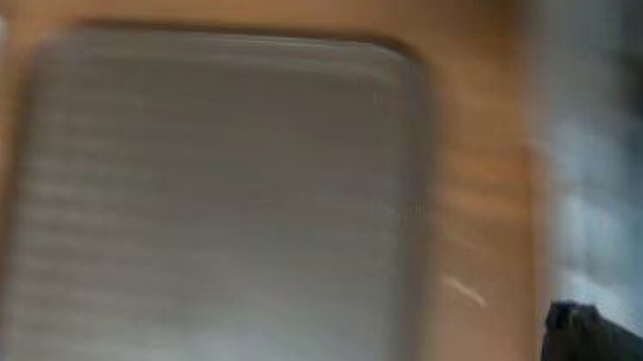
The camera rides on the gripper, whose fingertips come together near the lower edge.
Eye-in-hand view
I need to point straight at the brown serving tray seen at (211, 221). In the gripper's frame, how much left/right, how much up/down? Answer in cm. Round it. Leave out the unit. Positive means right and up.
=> [-3, -13]
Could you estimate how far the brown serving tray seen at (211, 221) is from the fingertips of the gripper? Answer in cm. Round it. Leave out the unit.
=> 29
